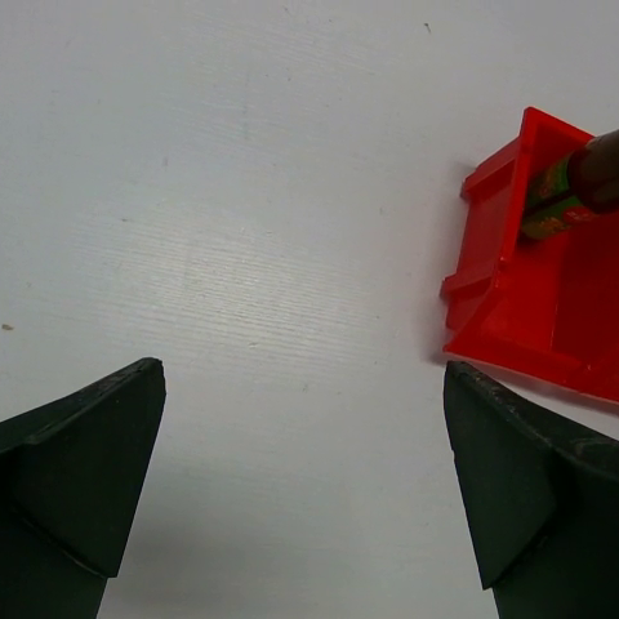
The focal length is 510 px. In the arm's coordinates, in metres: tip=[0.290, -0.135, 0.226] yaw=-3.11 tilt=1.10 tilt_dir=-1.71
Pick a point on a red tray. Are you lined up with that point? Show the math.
Red tray: at (559, 310)
Going straight down, the gripper lands at: (217, 394)
Gap right in the image ≈ 0.280 m
Gap up in the image ≈ 0.071 m
Image right, in the arm's axes = (cos(yaw), sin(yaw)) = (cos(-3.11), sin(-3.11)) = (-1.000, -0.032)
Image up, in the arm's axes = (-sin(yaw), cos(yaw)) = (0.032, -1.000)
Move = gap right * image right + gap up * image up = 0.280 * (-1.000, -0.032) + 0.071 * (0.032, -1.000) = (-0.278, -0.080) m
Goal = tip + move = (0.290, -0.135) + (-0.278, -0.080) = (0.012, -0.215) m
Length of the move = sqrt((-0.278)^2 + (-0.080)^2) = 0.289 m
Lined up (within 0.02 m)? 0.289 >= 0.02, so no
